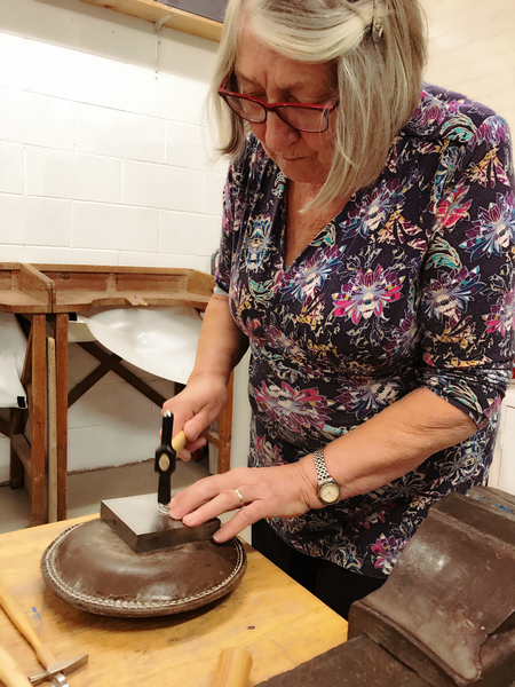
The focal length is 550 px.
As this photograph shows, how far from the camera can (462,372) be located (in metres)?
0.84

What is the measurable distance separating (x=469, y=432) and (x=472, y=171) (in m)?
0.40

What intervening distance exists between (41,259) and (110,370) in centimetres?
70

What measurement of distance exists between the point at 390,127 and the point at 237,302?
0.40 meters

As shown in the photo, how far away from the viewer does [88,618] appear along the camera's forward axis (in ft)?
2.43

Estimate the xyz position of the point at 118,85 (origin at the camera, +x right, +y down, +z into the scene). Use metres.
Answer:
(-0.70, -1.29, 2.74)

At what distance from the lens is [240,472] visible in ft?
2.85

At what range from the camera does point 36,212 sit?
2643mm

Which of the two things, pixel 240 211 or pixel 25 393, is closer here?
pixel 240 211

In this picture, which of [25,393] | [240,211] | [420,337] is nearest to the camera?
[420,337]

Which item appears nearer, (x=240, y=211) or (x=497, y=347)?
(x=497, y=347)

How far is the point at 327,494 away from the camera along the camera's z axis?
34.3 inches

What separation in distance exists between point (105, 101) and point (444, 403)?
2.51m

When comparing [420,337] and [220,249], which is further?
[220,249]

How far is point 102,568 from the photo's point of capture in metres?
0.73

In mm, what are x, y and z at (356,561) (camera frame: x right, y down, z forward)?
(182, 400, 1002)

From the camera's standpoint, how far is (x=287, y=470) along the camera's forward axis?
890mm

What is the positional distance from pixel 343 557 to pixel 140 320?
171cm

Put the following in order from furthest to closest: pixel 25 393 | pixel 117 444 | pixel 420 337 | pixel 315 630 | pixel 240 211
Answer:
pixel 117 444
pixel 25 393
pixel 240 211
pixel 420 337
pixel 315 630

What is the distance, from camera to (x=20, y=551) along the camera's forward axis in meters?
0.89

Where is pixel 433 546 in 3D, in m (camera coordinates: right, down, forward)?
(0.21, 0.24, 0.66)

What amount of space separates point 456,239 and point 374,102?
9.2 inches

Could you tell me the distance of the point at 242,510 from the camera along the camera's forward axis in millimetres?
826
